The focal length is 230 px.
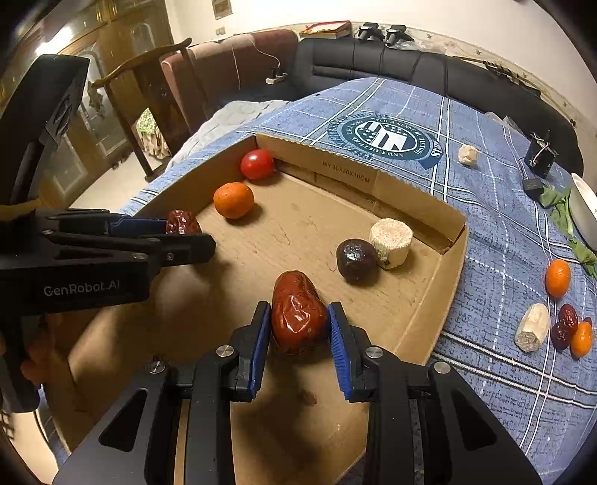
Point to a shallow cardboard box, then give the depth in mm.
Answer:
[335,168], 169 mm

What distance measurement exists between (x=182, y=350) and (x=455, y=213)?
0.192m

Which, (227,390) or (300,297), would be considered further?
(300,297)

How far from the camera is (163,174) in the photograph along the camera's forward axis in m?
0.235

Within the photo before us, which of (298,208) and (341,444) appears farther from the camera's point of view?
(298,208)

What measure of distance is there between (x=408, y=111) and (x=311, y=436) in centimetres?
43.3

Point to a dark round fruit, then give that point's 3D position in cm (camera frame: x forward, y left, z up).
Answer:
(356, 259), at (12.9, -3.4, -0.6)

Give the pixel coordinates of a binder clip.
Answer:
[540,155]

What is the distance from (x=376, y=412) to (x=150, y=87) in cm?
104.4

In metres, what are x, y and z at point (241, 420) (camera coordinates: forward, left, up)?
(0.095, 0.029, -0.091)

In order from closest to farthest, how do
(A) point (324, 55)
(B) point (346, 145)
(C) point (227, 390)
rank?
(C) point (227, 390) < (B) point (346, 145) < (A) point (324, 55)

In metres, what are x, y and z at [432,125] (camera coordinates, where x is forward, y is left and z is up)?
(0.273, -0.212, 0.192)

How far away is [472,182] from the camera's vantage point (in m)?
0.192

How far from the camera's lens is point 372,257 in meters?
0.128

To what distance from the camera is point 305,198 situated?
188 mm

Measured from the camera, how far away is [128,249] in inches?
3.28

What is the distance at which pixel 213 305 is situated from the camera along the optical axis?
136mm

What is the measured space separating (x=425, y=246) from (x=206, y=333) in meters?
0.160

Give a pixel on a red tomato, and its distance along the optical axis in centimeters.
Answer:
(257, 164), 19.1 centimeters

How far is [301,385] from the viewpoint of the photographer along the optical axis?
4.16 inches

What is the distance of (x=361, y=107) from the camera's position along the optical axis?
0.310 metres
